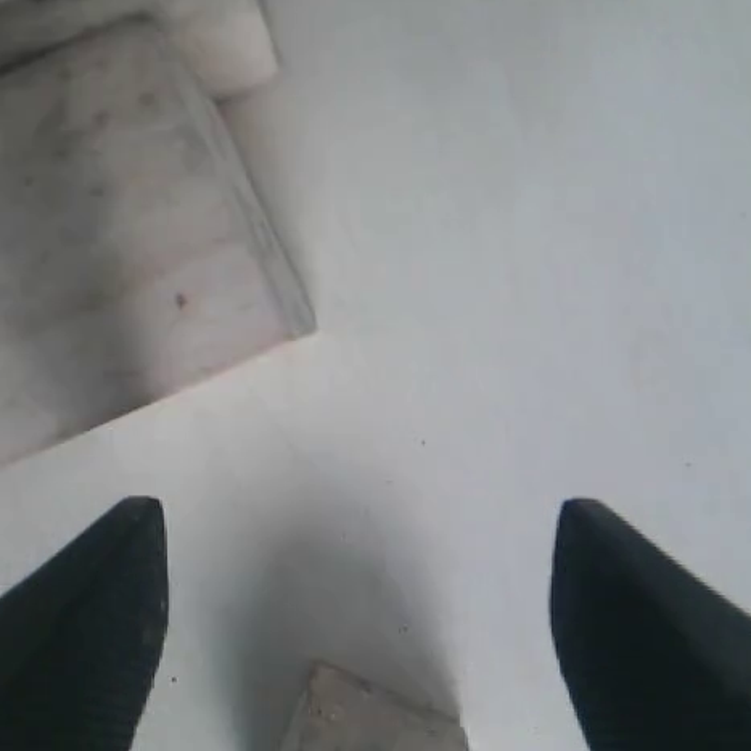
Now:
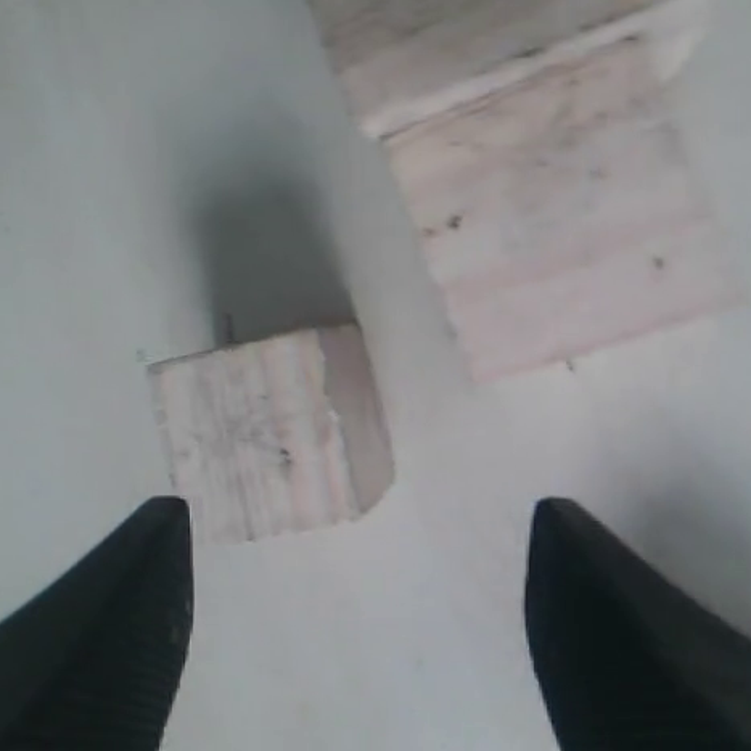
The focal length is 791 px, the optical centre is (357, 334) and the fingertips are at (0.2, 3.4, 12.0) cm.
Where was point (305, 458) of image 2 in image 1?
out of view
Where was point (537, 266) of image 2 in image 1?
[30, 318]
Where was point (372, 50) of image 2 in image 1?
out of view
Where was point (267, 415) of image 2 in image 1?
out of view
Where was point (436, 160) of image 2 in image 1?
out of view
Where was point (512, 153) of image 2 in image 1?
out of view
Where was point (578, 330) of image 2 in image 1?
[87, 399]
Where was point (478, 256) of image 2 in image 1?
out of view
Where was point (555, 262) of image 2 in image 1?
[52, 312]
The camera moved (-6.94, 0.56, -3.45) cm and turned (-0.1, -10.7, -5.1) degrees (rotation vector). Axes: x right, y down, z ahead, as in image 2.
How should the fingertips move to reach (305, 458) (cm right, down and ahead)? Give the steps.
In image 1: out of view, so can't triangulate
Depth ≈ 19.9 cm
Right of the camera = (x − centre x) × depth / focal length = (305 − 357) × 19.9 / 791 = -1.3 cm
Down from the camera = (y − centre y) × depth / focal length = (458 − 334) × 19.9 / 791 = 3.1 cm
Offset = (right, down, depth) − fingertips = (-1.3, 3.1, 19.9) − (0.2, 3.4, 12.0) = (-1.5, -0.3, 7.9) cm
Between the fingers? no
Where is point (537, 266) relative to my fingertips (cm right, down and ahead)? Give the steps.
In image 1: (30, 318)
Lens distortion: small
Corrected for the turn = (30, 318) rotated by (0.1, 10.7, 5.1) degrees = (195, 297)
Disparity in x = 195 − 537 = -342 px
Pixels from centre = 195 − 357 = -162 px
Depth = (focal length × move right − pixels from centre × move ahead) / disparity = (791 × (-6.94) − (-162) × (-3.45)) / (-342) = (-5489.54 − 558.9) / (-342) = -6048.44 / (-342) = 17.7 cm
Right of the camera = (x − centre x) × depth / focal length = (537 − 357) × 17.7 / 791 = 4.0 cm
Down from the camera = (y − centre y) × depth / focal length = (266 − 334) × 17.7 / 791 = -1.5 cm
Offset = (right, down, depth) − fingertips = (4.0, -1.5, 17.7) − (0.2, 3.4, 12.0) = (3.8, -4.9, 5.7) cm
Between the fingers? no
